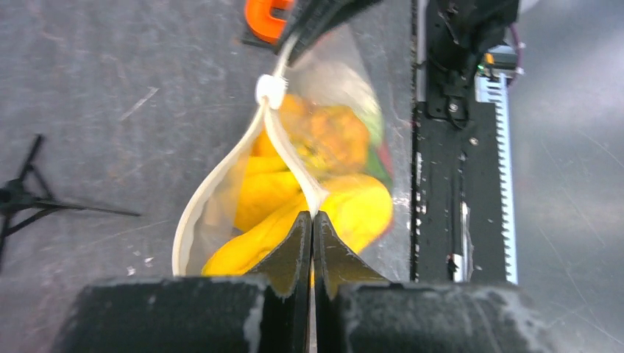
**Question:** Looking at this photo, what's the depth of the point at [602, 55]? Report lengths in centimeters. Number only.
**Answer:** 47.1

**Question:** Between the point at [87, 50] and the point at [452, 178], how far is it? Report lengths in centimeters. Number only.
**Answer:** 56.2

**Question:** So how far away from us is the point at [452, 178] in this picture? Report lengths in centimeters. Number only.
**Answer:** 42.6

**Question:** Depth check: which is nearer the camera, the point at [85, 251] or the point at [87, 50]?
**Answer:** point at [85, 251]

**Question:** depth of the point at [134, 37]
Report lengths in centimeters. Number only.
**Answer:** 47.8

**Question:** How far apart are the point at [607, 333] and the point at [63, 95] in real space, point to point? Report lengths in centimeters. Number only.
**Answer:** 78.0

